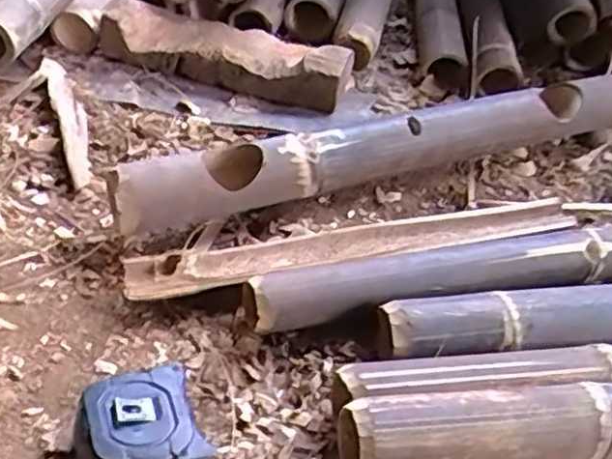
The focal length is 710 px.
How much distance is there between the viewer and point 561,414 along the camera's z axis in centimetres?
45.8

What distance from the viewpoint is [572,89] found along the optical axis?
81.7 cm

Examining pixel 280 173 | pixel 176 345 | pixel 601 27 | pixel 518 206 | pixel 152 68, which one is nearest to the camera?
pixel 176 345

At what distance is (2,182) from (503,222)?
19.55 inches

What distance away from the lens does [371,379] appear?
19.37 inches

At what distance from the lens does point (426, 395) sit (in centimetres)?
46.2

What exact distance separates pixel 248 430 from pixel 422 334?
0.486ft

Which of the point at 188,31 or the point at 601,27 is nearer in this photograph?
the point at 188,31

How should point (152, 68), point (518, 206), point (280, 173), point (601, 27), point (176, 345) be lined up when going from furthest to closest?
point (601, 27) → point (152, 68) → point (518, 206) → point (280, 173) → point (176, 345)

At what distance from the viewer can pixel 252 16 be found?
34.72 inches

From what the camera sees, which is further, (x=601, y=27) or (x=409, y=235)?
(x=601, y=27)

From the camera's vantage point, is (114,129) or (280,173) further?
(114,129)

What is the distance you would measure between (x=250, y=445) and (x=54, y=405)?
14.8cm

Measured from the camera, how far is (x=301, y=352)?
0.577 meters

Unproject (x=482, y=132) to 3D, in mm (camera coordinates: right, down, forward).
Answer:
(188, -103, 759)

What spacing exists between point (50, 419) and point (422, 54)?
629mm

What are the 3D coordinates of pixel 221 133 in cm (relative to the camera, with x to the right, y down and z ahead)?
(-9.2, -10.4, 77.6)

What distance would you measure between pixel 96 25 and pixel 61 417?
1.648 feet

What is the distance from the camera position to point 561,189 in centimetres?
77.6

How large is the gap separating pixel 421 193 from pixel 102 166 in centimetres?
33.1

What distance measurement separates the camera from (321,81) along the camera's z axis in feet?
2.611

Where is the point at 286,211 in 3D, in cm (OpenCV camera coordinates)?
(-1.9, -1.8, 68.7)

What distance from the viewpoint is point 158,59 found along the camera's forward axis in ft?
2.743
